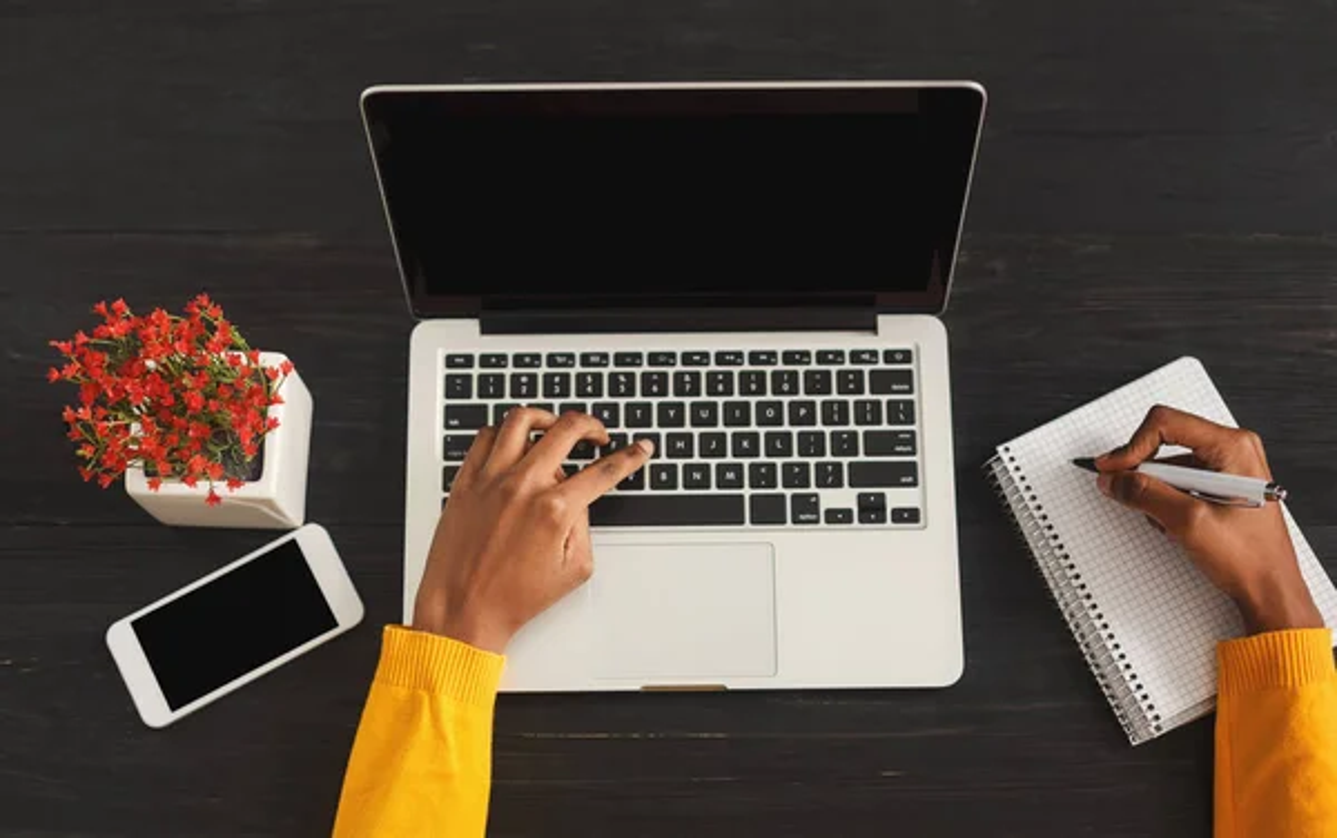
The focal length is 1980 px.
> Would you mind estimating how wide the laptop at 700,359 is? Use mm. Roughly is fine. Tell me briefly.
Roughly 354 mm.
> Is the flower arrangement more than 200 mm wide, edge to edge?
nope
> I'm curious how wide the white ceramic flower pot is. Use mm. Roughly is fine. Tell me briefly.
94 mm or so.
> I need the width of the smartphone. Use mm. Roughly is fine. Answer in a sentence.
My estimate is 63 mm.
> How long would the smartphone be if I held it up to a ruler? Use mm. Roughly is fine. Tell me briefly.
About 136 mm.
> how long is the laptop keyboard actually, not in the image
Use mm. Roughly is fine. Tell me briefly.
Around 267 mm long.
